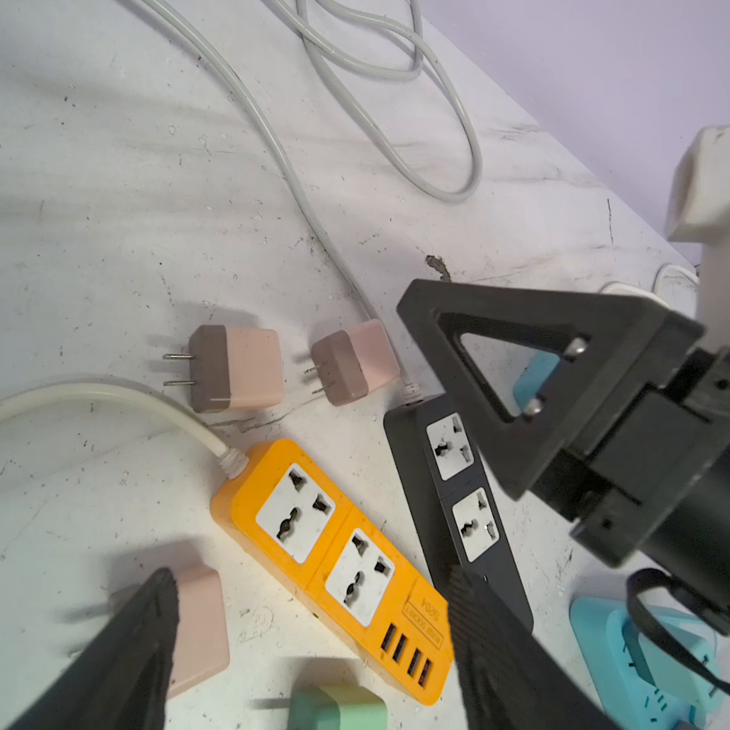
Input: Tell me the gap between the fingertips and the black power strip near (454,499). I need it in millimeters. Leave out the unit.
Output: 194
